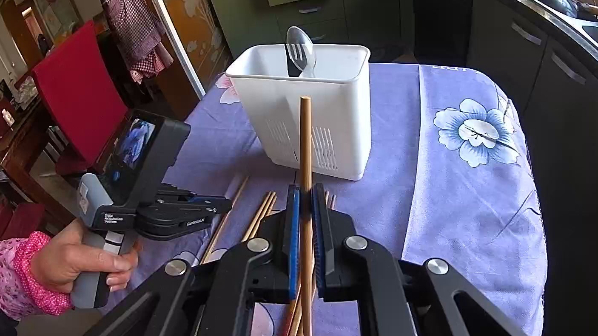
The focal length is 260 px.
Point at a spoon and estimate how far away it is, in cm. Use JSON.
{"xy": [301, 50], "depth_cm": 27.5}
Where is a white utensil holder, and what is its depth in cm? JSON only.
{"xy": [337, 114], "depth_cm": 24.4}
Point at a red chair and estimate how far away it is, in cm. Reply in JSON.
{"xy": [78, 88], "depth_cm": 86.4}
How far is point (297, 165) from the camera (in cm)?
34.9
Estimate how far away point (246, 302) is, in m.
0.06
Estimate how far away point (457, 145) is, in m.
0.32
